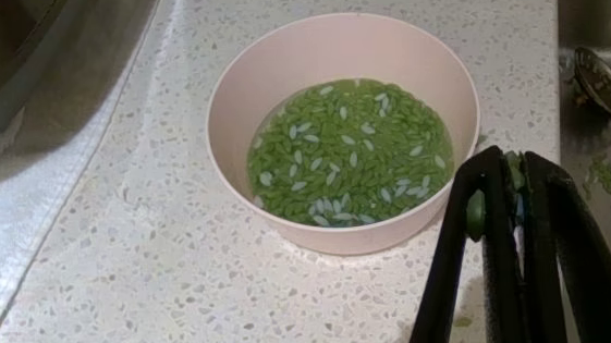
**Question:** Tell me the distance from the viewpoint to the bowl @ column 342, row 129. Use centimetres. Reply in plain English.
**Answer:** 35.1 cm from the camera.

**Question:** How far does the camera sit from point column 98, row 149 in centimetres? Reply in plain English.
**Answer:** About 40.3 cm.

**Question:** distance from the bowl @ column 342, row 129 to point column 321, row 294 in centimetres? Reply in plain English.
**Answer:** ~8.1 cm

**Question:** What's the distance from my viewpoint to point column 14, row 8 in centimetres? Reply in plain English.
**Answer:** About 29.3 cm.

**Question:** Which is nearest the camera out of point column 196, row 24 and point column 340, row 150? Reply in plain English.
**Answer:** Going with point column 340, row 150.

